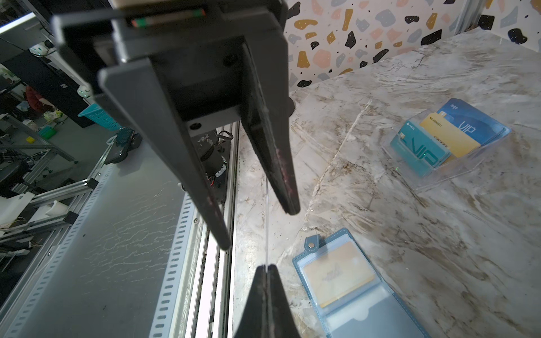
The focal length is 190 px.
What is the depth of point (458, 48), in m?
0.490
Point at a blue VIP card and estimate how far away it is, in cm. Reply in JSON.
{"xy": [470, 120], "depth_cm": 29.8}
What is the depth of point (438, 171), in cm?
29.6
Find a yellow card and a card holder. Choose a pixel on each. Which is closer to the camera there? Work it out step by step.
Yellow card: pixel (440, 128), depth: about 31.4 cm
Card holder: pixel (359, 308), depth: about 24.8 cm
Compare the depths: 24.8 < 31.4
Closer to the camera: card holder
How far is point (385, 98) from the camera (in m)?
0.469
